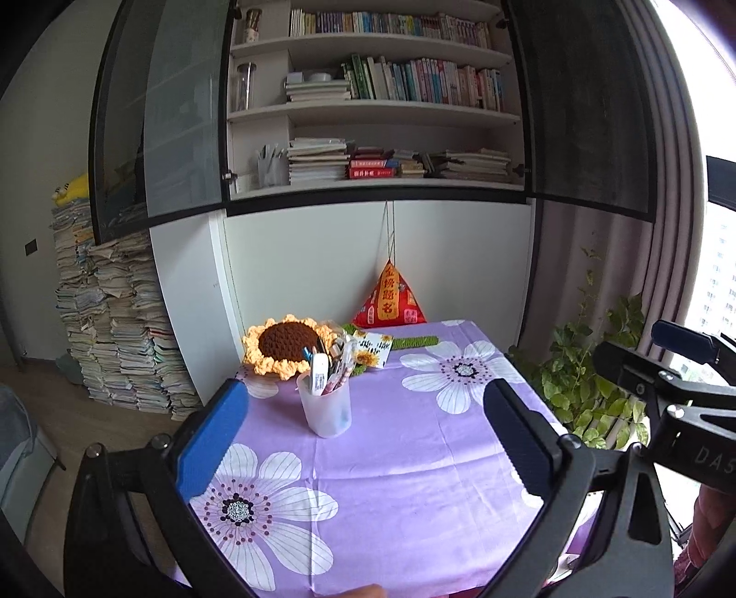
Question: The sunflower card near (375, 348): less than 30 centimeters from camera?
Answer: no

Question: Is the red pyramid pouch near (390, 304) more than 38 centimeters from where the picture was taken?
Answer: yes

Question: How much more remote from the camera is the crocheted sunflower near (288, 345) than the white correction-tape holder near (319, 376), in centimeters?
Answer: approx. 14.5 centimeters

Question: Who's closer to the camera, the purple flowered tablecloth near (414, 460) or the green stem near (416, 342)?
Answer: the purple flowered tablecloth

